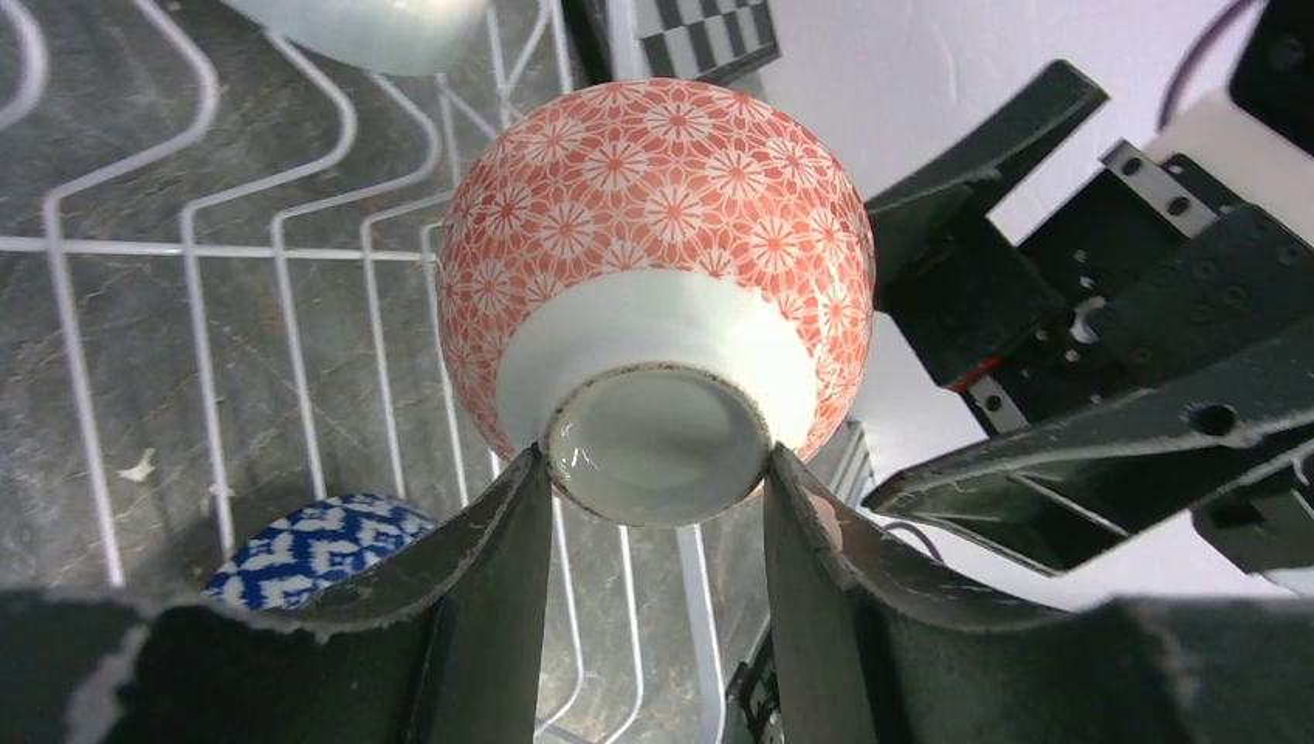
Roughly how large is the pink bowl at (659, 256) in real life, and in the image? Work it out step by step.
Actual size ≈ 9.4 cm
Opposite edges: (657, 79), (657, 523)
Size in the image = 523 - 79 = 444 px
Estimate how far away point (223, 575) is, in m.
0.20
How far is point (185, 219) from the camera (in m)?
0.22
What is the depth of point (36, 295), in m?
0.19
